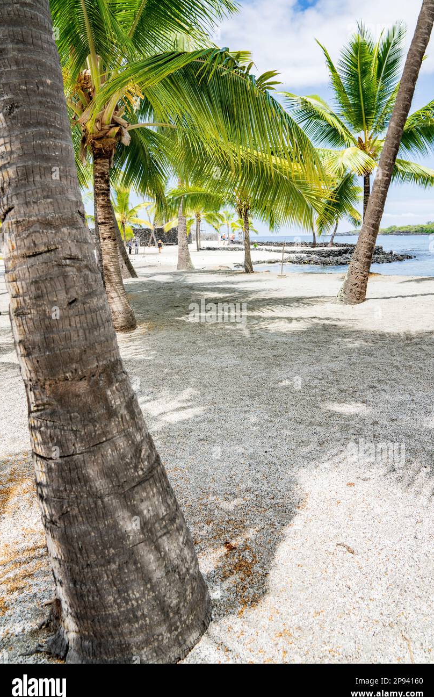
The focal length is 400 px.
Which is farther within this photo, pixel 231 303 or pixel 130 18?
pixel 231 303

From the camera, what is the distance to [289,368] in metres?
5.78

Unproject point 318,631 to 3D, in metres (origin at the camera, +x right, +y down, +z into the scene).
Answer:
(0.48, 1.32, 1.92)

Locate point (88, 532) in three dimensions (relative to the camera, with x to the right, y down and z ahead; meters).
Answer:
(-0.51, 0.74, 1.64)

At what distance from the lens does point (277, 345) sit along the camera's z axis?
7031mm

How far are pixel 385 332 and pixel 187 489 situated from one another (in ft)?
19.1

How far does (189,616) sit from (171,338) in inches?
242

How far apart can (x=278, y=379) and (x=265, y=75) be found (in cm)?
356

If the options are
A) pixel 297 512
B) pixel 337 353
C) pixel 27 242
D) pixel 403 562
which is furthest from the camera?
pixel 337 353

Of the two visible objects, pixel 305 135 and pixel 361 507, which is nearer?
pixel 361 507

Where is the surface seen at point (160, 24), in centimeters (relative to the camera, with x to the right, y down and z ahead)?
(-80, -456, 557)

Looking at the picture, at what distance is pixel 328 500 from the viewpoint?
2902 millimetres

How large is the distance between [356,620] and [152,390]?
3.64 meters

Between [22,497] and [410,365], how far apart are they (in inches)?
200

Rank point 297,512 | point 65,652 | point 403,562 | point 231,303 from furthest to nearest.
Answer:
point 231,303 > point 297,512 > point 403,562 > point 65,652

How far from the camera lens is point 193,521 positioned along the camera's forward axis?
9.01 ft

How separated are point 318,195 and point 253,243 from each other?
45.5 metres

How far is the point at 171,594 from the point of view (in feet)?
5.89

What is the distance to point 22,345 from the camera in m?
1.54

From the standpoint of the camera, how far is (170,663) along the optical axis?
1770mm

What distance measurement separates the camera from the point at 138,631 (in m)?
1.72

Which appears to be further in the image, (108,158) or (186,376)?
(108,158)

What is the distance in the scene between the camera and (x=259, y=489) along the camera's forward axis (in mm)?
3066
